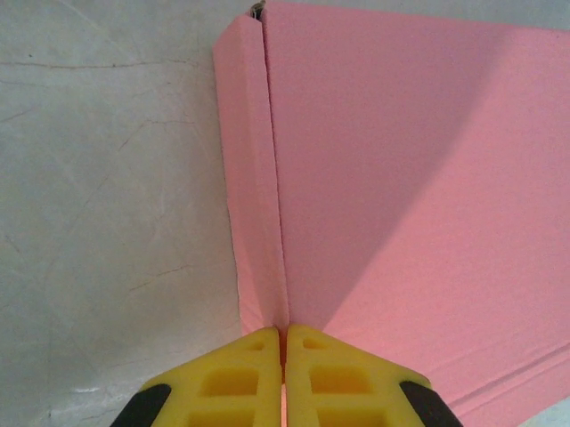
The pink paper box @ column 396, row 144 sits 3 inches from the gripper's fingertips.
